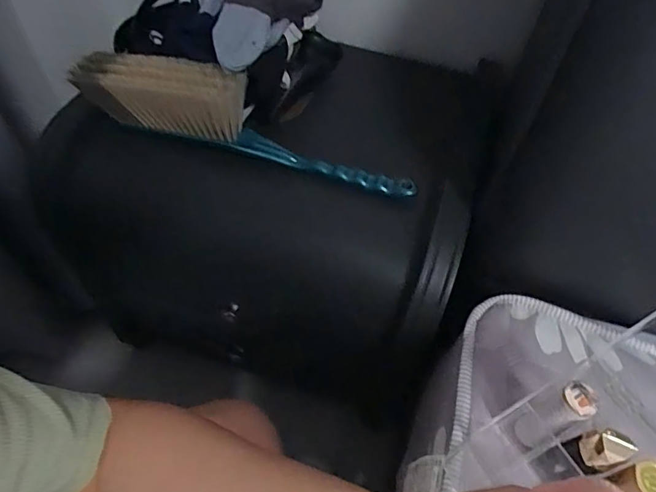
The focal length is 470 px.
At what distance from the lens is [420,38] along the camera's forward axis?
104.2 centimetres

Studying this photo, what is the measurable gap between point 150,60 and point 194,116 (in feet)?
0.248

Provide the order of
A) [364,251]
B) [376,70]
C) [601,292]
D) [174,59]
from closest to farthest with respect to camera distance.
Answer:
[601,292], [174,59], [364,251], [376,70]

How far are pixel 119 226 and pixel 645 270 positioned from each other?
2.118ft

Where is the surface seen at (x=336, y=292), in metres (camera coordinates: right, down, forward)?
(0.012, 0.063, 0.643)

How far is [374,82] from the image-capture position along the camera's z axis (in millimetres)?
658

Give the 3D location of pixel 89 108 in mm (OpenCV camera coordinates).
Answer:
(-292, -168, 575)

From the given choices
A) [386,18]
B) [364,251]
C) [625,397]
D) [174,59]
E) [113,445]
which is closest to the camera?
[625,397]

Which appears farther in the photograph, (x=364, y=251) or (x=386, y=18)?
(x=386, y=18)

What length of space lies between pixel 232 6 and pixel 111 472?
1.517ft

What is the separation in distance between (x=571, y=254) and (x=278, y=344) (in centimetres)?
42.1

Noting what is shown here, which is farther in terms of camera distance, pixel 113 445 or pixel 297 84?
pixel 297 84

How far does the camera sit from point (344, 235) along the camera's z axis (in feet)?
1.911

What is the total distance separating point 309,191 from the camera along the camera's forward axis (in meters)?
0.564

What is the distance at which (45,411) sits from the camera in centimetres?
29.0

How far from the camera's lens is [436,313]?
0.493 metres

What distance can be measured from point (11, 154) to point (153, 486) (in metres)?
0.505

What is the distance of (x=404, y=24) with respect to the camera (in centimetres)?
101.4

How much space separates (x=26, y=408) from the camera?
0.283 m

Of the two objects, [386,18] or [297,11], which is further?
[386,18]

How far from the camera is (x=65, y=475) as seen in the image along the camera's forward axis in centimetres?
29.5

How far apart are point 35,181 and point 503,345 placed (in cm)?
61.4

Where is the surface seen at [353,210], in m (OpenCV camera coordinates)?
(0.030, -0.043, 0.559)
